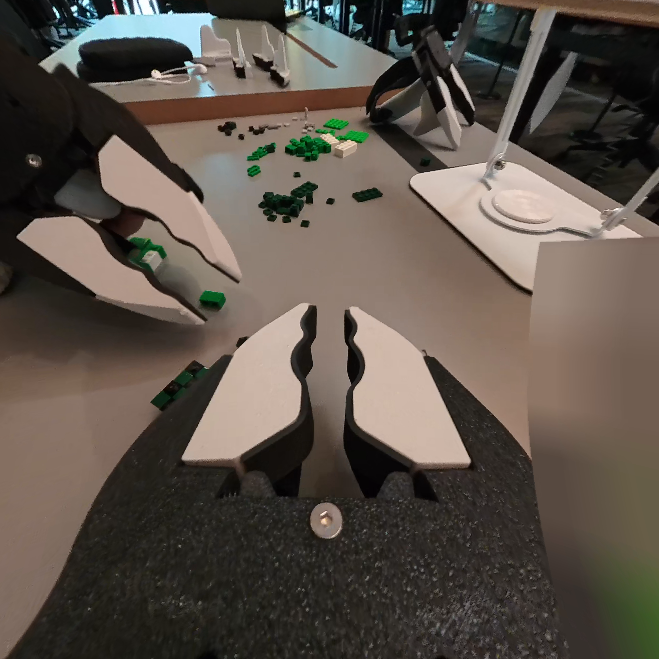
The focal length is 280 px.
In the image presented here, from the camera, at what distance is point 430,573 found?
4.3 cm

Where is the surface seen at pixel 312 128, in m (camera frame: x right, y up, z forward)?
(-0.028, 0.323, 0.445)

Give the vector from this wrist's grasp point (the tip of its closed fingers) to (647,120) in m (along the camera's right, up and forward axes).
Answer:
(1.766, 1.148, 1.392)

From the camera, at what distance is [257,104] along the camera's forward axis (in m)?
0.48

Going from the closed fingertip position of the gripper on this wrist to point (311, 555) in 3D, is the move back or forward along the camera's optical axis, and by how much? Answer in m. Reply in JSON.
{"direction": "back", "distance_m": 0.098}

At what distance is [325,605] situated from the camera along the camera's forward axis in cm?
4.0

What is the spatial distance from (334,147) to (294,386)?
424 millimetres

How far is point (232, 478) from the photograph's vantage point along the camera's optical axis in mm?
61

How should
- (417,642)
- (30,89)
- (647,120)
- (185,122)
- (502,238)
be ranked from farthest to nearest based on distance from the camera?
(647,120)
(185,122)
(502,238)
(30,89)
(417,642)

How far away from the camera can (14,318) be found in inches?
8.26

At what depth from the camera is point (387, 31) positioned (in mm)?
3177

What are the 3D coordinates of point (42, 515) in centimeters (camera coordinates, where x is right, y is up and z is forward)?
(-14.1, -9.2, 13.6)

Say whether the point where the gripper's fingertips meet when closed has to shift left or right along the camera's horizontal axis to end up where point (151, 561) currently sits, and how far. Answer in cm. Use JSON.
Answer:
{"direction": "left", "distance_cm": 2.9}

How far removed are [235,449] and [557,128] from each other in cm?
339.2

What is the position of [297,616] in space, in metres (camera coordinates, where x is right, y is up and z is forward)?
(-0.005, -0.041, 0.039)

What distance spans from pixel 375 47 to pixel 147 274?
4.46 meters

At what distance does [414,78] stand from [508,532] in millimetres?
541

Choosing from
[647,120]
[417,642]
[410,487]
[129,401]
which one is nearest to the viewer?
[417,642]

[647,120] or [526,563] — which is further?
[647,120]

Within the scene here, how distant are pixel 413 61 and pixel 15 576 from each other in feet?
1.99

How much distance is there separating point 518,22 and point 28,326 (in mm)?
4145

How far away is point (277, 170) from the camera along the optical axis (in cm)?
36.1

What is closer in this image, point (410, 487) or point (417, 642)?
point (417, 642)

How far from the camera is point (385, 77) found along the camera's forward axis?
1.348 feet

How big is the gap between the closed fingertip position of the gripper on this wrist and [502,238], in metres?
0.23

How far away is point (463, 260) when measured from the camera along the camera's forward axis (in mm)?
258

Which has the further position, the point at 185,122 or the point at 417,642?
the point at 185,122
